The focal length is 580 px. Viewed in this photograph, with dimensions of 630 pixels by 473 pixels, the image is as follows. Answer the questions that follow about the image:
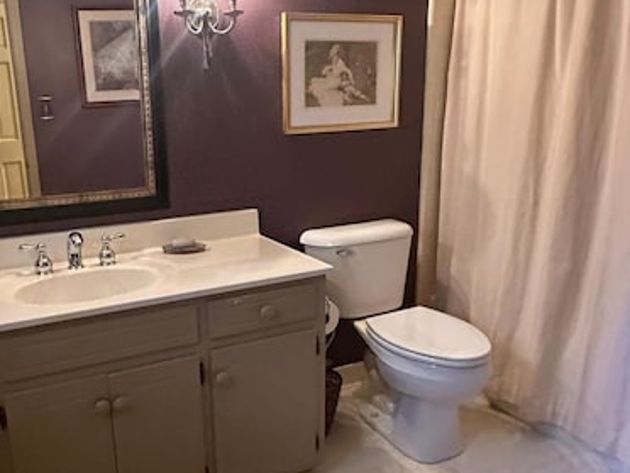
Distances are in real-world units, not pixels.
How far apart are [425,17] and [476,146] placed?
60cm

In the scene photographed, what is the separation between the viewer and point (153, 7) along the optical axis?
1.99m

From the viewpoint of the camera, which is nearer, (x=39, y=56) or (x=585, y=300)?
(x=39, y=56)

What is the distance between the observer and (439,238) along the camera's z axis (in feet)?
9.34

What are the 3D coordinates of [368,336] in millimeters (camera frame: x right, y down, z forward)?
(201, 394, 2332)

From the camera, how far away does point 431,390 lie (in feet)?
7.05

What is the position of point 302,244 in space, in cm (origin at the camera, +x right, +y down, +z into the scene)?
(-6, 4, 244)

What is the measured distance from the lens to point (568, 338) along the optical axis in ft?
7.72

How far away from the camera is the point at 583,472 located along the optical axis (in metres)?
2.25

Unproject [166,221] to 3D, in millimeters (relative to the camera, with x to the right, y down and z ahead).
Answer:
(-562, -57, 2153)

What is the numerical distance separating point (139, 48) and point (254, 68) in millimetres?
459

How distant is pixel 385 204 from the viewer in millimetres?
2710

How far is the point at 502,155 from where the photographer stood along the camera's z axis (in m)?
2.48

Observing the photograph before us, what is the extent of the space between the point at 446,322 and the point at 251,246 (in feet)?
2.75

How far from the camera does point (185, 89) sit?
212 centimetres

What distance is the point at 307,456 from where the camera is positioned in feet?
6.79

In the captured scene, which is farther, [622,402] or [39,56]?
[622,402]

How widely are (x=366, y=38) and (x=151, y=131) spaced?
3.30 feet

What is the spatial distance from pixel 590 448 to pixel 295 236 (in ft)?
4.56

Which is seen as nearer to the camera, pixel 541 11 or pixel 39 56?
pixel 39 56

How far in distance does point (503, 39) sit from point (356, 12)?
0.59 meters
